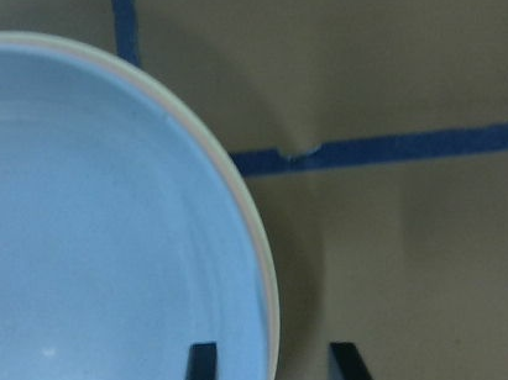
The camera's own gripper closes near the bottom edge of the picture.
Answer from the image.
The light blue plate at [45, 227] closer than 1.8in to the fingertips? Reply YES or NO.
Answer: NO.
